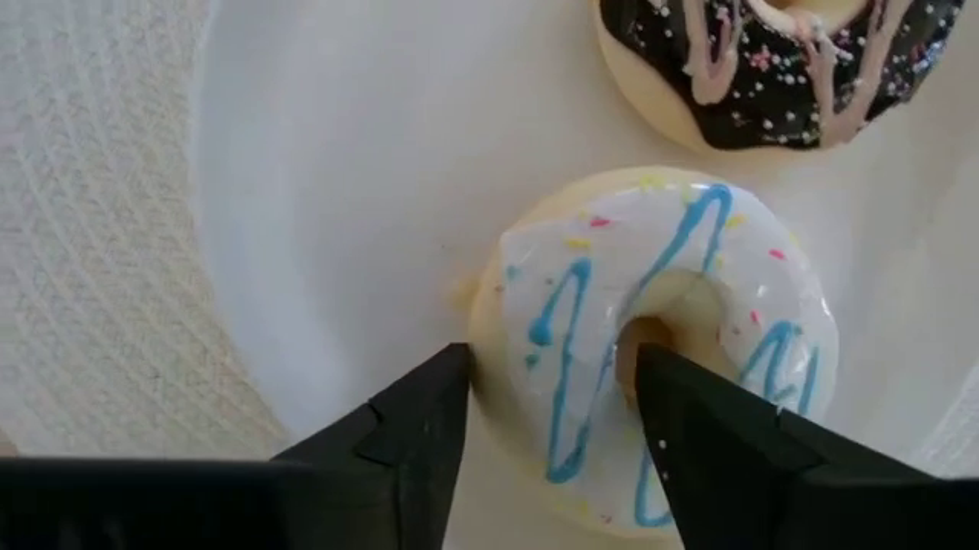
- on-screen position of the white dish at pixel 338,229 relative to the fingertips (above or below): above
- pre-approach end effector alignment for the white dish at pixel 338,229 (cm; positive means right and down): -4, -3
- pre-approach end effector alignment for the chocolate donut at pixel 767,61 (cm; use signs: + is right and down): 5, -6
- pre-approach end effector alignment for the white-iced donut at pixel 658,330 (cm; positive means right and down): 3, -1
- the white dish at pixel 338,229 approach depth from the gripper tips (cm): 1
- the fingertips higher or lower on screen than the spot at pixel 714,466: higher
